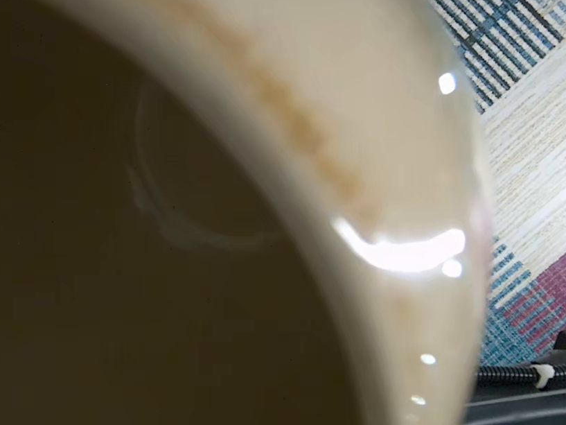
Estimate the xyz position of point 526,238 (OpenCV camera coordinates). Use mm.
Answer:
(324, 36, 698)

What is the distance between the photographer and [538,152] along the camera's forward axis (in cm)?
69.6

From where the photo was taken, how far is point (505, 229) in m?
0.699

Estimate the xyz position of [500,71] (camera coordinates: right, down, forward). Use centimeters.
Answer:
(28.6, -17.7, 69.8)

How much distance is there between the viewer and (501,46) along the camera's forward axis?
697mm

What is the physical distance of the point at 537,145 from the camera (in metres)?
0.697

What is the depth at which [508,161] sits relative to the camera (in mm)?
698

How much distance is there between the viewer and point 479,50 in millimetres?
699

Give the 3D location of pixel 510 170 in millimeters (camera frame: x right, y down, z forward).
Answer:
(301, -52, 698)

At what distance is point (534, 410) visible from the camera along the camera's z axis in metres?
0.335

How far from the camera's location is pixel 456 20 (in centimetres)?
70.0

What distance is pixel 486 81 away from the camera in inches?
27.50
